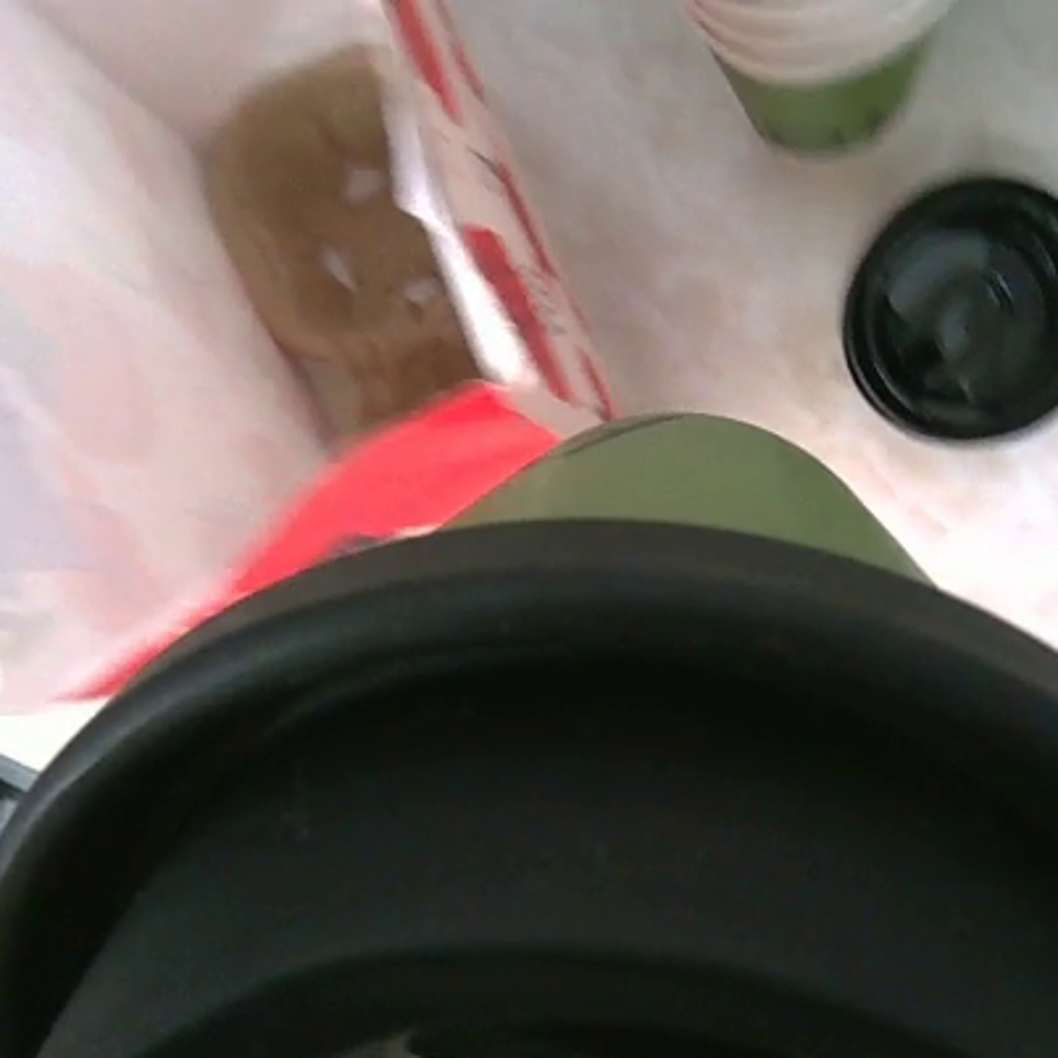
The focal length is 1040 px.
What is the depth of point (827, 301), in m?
0.40
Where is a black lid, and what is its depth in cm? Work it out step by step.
Pixel: (982, 296)
Endpoints: (918, 433), (1040, 191)
Apparent span = sqrt((1040 - 918)^2 + (433 - 191)^2) = 271 px
Actual span ≈ 8.9 cm
Depth = focal length * actual span / apparent span = 1040 * 8.9 / 271 = 34.2 cm
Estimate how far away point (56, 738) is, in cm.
49.4
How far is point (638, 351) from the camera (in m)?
0.42
